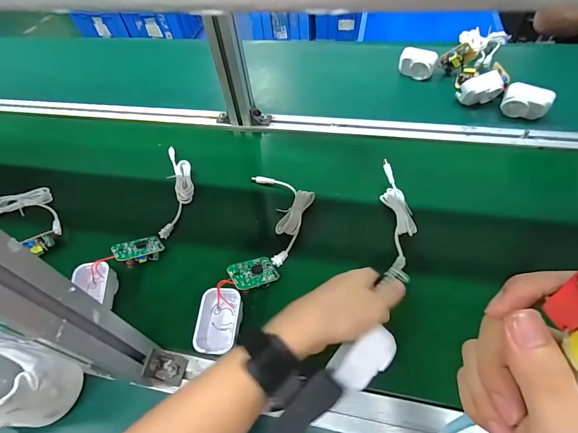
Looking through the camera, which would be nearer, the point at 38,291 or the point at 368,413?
the point at 38,291

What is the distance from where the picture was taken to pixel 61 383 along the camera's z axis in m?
0.332

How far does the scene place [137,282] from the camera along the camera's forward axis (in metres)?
0.442

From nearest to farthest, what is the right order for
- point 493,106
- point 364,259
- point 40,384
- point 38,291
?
1. point 38,291
2. point 40,384
3. point 364,259
4. point 493,106

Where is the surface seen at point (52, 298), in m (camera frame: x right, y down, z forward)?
(-0.160, 0.056, 0.225)

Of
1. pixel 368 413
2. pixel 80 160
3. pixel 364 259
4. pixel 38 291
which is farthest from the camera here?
pixel 80 160

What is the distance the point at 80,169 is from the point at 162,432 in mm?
645

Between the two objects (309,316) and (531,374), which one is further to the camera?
(309,316)

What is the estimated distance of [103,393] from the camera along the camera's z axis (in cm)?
37.2

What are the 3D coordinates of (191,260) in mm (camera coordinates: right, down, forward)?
(-134, 60, 458)

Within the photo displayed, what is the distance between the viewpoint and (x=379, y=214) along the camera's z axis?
47.2 centimetres

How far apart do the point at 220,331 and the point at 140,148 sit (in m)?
0.510

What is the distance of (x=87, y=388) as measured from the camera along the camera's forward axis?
14.33 inches

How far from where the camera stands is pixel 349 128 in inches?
23.49

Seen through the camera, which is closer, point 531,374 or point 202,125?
point 531,374

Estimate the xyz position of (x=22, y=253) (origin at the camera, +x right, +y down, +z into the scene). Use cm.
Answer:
(-16.3, 2.3, 20.3)

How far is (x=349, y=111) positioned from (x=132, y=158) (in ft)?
1.586

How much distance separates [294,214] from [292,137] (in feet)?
0.680

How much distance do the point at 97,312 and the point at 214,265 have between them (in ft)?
0.626

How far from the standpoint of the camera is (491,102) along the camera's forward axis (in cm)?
60.9

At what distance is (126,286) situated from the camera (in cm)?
44.1

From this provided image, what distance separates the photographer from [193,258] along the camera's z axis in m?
0.460

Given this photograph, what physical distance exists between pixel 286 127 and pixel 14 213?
47.9cm
